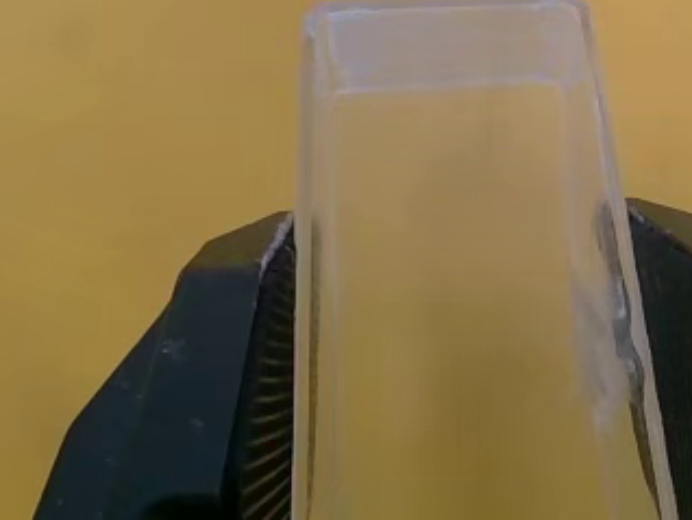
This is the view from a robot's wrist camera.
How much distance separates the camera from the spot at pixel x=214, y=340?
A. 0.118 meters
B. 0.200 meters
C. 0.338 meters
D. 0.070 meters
D. 0.070 meters
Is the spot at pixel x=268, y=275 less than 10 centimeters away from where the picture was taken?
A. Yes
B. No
A. Yes
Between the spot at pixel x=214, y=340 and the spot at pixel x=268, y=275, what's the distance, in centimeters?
1.0 centimeters
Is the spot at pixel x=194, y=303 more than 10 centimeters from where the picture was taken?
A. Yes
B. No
B. No
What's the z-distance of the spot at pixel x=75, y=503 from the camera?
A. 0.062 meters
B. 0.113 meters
A. 0.062 meters
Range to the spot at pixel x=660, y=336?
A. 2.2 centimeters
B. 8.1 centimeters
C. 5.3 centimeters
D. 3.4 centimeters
B. 8.1 centimeters
